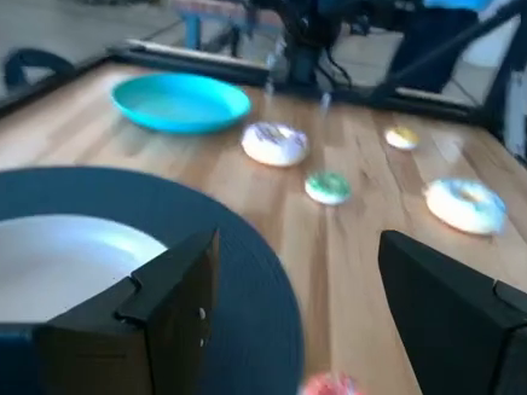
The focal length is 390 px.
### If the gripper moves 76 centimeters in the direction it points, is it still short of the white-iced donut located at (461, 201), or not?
no

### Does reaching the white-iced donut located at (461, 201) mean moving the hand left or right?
The answer is right.

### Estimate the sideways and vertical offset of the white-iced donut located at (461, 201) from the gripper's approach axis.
It's 20.0 centimeters to the right and 11.4 centimeters down in the gripper's frame.

